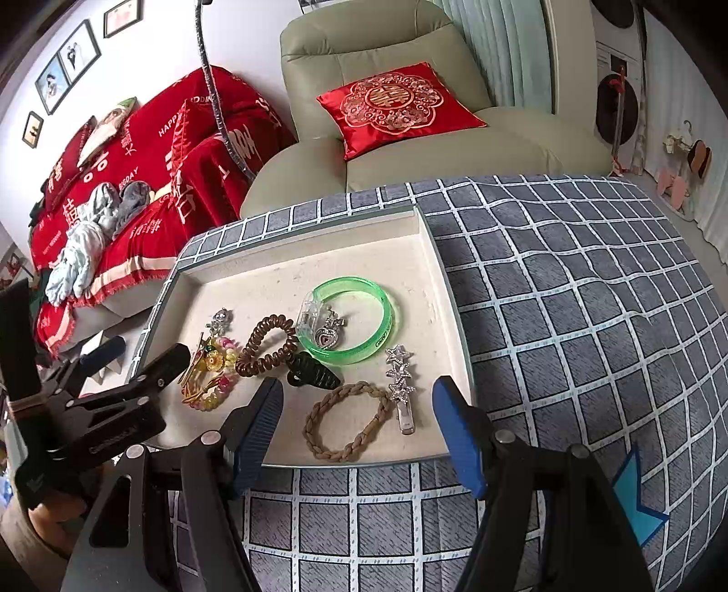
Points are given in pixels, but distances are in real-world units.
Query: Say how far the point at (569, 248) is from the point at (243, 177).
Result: 0.788 meters
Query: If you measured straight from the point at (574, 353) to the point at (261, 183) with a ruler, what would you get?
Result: 0.685 meters
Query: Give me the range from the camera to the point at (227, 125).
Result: 0.819 meters
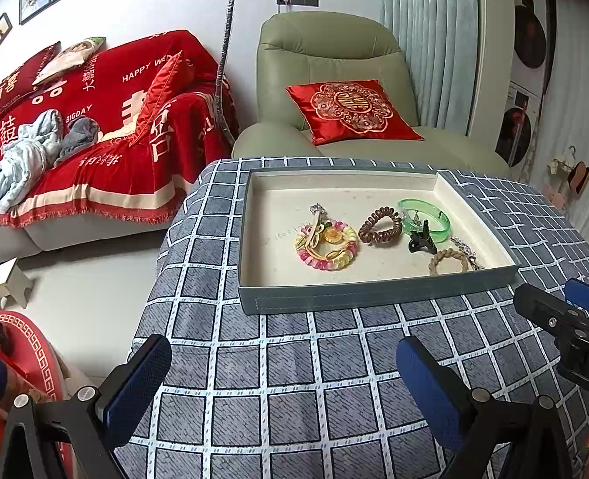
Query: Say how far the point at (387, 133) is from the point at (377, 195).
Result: 0.615 meters
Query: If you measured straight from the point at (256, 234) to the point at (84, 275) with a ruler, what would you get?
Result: 1.161 meters
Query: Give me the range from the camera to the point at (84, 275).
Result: 0.965 meters
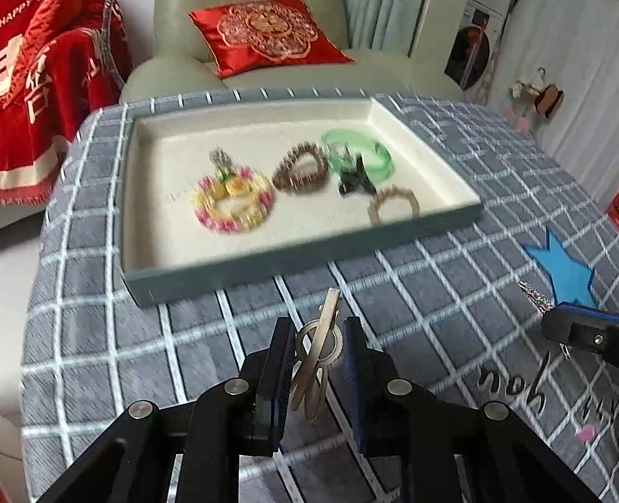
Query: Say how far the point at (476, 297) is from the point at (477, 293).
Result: 0.005 meters
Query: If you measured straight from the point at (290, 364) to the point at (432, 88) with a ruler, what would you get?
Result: 0.950 meters
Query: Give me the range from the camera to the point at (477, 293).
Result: 0.221 meters
